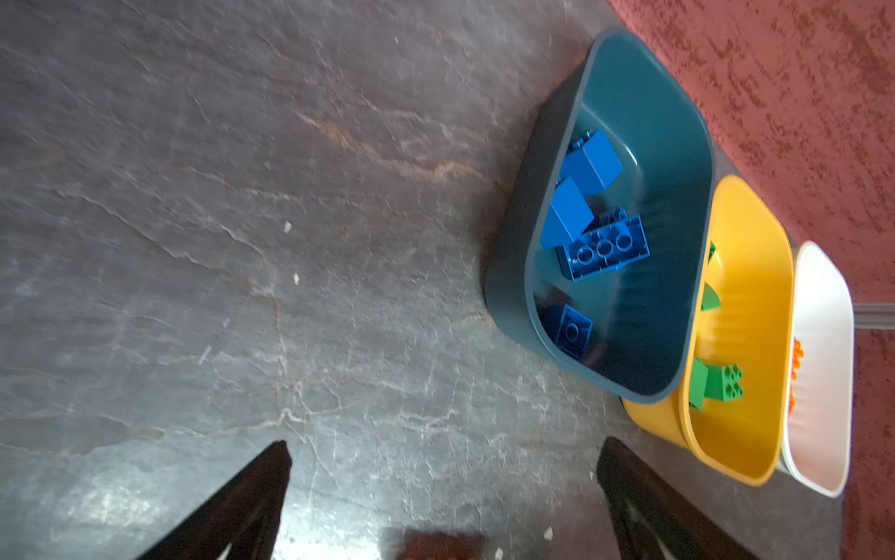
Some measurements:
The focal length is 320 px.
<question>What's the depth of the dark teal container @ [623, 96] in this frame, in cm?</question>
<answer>I'd say 28.1cm.</answer>
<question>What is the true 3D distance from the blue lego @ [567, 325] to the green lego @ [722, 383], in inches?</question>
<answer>The distance is about 7.6in.</answer>
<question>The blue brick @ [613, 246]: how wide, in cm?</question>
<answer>It measures about 3.3cm.</answer>
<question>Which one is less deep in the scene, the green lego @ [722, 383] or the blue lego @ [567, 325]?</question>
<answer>The nearer one is the blue lego.</answer>
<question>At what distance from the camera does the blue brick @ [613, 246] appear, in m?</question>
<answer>It's about 0.255m away.</answer>
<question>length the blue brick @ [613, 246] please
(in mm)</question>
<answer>That's around 72mm.</answer>
